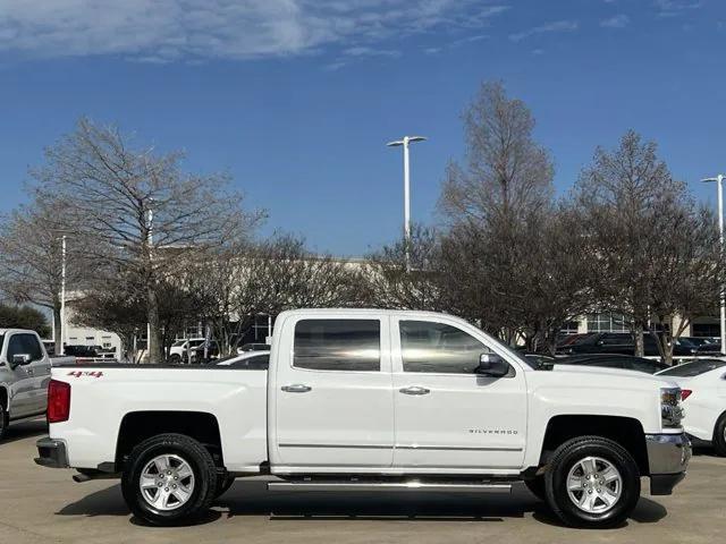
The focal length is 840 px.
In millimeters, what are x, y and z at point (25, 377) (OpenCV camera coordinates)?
(-5922, 1861, 14664)

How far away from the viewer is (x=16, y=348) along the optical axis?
14.7 meters

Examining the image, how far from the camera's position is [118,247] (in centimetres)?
2306

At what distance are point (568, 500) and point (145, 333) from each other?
29217mm

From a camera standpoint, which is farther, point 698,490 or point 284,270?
point 284,270

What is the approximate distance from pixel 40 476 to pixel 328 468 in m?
5.23

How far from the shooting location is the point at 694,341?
50.2m

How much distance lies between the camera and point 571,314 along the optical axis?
2328 cm

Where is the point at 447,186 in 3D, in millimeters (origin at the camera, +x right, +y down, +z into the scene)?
(4775, -4839, 47219)

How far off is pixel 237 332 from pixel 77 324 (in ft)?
58.4

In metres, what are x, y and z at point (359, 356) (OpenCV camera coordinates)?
(-0.04, 0.78, 7.75)

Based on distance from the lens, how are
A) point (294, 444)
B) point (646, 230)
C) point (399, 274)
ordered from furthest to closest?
point (399, 274) → point (646, 230) → point (294, 444)

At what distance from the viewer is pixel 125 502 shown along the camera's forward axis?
8.54 meters

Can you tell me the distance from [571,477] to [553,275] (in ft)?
49.3

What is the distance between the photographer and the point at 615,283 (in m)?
20.8

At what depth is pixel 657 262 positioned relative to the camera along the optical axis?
20.4 m

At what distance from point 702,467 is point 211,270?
63.2 feet

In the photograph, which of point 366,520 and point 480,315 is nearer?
point 366,520

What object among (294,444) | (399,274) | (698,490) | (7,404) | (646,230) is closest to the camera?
(294,444)

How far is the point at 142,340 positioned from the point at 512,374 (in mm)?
31812

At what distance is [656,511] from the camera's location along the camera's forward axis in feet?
27.7

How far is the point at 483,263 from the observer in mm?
23484

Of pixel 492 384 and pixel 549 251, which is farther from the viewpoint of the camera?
pixel 549 251
